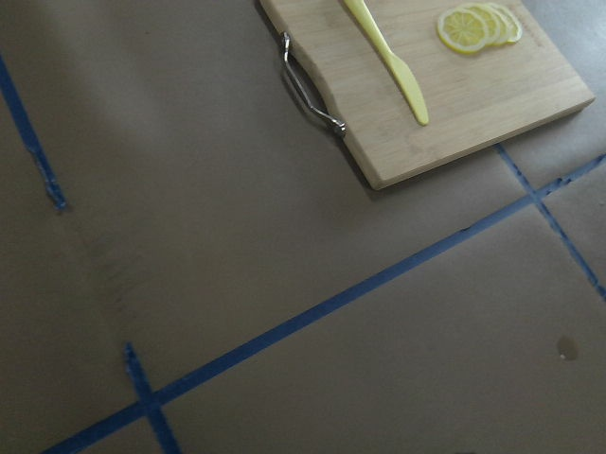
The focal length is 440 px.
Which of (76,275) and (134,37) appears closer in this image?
(76,275)

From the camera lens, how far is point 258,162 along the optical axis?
372mm

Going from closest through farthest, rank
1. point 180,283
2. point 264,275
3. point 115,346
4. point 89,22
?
point 115,346 → point 180,283 → point 264,275 → point 89,22

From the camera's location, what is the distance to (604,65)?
1.875ft

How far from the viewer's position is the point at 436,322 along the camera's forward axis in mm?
361

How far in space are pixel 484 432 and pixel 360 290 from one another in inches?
5.62

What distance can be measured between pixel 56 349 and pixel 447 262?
1.006ft

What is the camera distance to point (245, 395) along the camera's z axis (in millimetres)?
299

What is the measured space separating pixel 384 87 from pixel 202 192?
20.5 cm

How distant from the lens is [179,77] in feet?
1.252

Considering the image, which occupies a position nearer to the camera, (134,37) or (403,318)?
(403,318)

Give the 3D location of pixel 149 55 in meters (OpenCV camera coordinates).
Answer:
(-0.134, -0.151, 0.381)

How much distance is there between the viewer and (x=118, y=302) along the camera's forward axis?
0.299 meters

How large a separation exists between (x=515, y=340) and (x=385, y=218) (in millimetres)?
152

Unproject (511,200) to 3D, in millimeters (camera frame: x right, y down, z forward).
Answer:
(206, -29, 436)

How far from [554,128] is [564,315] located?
0.219 m

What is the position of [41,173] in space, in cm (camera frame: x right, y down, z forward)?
(-18.9, -4.0, 31.7)

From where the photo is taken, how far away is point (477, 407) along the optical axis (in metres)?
0.344

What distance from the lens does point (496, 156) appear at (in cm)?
45.3

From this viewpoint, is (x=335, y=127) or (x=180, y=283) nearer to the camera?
(x=180, y=283)

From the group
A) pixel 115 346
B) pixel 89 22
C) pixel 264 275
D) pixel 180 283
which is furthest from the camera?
pixel 89 22

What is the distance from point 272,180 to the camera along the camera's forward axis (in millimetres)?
369

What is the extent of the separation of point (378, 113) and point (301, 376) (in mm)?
244
